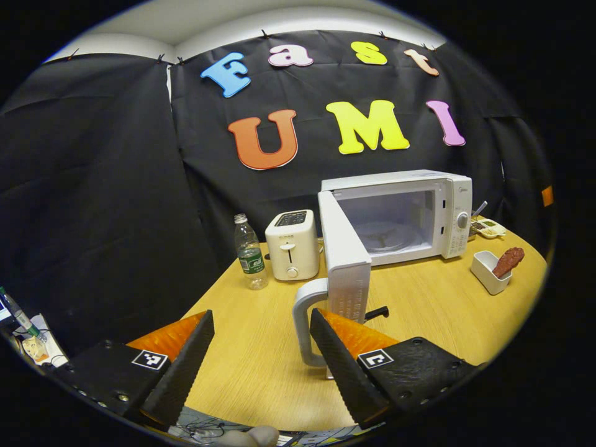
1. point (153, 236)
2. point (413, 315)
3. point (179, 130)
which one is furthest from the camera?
point (179, 130)

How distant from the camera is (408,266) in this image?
45.9cm

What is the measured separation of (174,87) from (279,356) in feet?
4.046

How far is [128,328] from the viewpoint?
45.7 centimetres

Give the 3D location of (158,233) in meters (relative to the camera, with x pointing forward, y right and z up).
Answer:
(0.626, -0.534, -0.044)

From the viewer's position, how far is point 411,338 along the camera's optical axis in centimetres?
24.3

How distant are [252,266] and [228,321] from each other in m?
0.160

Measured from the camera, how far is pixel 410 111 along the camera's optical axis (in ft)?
2.269

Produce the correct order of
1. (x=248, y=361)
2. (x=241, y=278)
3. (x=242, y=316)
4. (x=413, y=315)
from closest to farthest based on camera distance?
(x=248, y=361)
(x=413, y=315)
(x=242, y=316)
(x=241, y=278)

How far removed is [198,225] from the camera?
78.8 centimetres

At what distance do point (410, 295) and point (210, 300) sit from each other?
480 mm

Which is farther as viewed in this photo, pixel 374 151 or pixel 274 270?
pixel 374 151

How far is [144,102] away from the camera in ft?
1.655

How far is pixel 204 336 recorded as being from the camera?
0.101 m

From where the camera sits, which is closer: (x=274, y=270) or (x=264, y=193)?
(x=274, y=270)

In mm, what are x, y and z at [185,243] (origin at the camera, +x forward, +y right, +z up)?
(731, -465, -94)

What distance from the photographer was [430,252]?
45.0 centimetres

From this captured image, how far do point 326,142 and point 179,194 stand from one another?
0.667 meters

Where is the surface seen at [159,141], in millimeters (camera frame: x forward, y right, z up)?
(610, -554, 395)

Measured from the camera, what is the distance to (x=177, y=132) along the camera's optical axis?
2.247ft

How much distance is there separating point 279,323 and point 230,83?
42.50 inches

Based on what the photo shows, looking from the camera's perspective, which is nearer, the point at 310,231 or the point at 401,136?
the point at 310,231

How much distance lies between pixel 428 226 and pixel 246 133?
0.782m
